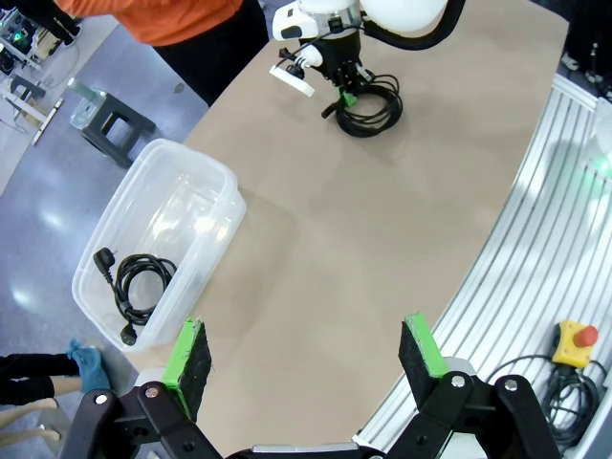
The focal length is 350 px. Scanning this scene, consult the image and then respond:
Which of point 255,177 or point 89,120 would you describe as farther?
point 89,120

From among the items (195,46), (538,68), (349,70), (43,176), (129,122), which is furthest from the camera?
(43,176)

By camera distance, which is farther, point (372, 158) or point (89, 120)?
point (89, 120)

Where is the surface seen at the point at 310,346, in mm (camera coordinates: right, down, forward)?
(8, 171, 516)

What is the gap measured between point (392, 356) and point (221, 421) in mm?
302

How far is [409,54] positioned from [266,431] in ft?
2.459

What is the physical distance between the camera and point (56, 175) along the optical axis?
2.135 m

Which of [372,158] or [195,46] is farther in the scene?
[195,46]

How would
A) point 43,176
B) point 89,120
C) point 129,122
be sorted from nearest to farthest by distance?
point 89,120 < point 129,122 < point 43,176

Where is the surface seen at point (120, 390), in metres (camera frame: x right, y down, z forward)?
(-0.990, 0.830, 1.546)

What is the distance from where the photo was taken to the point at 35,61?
2.890 meters

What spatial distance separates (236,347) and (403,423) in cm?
34.1

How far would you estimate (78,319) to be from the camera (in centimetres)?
173.0

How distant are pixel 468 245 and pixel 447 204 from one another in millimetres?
75

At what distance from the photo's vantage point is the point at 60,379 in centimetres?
129.2

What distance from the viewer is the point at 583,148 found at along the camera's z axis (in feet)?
2.015

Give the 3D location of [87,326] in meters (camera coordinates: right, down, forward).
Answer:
(-1.269, 0.530, 1.702)

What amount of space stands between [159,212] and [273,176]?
0.234 meters

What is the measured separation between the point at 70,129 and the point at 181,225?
2459 mm

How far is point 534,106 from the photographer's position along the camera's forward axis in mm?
528

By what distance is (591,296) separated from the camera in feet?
1.750

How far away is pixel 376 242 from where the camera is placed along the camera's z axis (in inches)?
21.08

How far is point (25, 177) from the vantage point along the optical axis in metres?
2.287
